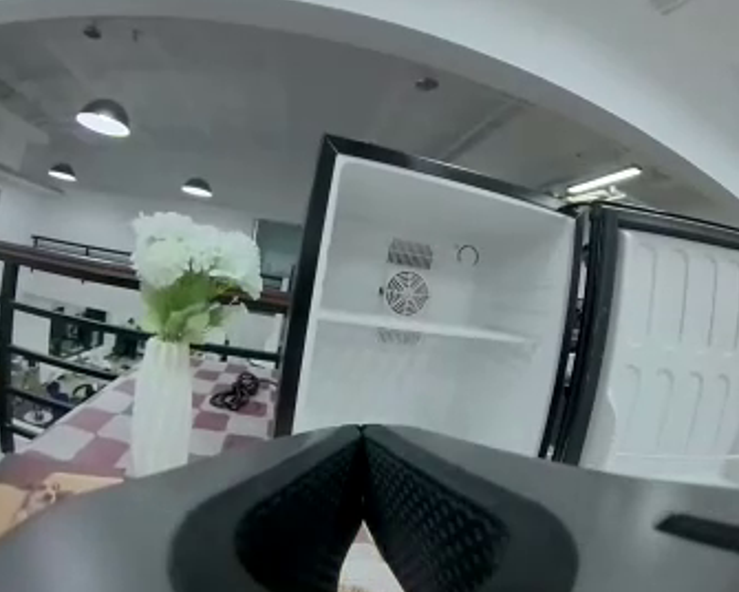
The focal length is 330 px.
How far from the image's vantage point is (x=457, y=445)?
94 millimetres

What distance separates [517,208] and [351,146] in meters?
0.252

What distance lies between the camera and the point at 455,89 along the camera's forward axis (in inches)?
106.46

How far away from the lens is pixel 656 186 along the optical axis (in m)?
3.448

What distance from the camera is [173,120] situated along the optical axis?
3.473 m

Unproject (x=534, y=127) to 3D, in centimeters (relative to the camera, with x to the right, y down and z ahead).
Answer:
(177.9, -177.1, 308.2)

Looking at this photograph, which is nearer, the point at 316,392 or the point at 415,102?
the point at 316,392

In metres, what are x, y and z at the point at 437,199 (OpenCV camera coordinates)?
(0.099, -0.137, 0.462)

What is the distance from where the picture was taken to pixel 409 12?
1.108 meters

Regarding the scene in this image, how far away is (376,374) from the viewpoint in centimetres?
62.5

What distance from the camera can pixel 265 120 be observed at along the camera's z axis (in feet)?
11.411

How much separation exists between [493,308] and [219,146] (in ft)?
15.368

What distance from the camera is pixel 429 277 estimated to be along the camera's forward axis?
632mm

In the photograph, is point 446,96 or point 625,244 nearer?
point 625,244

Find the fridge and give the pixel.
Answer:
(433, 339)

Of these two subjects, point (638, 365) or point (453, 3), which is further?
point (453, 3)

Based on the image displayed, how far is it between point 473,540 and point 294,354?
12.98 inches

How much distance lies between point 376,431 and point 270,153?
4.807 m
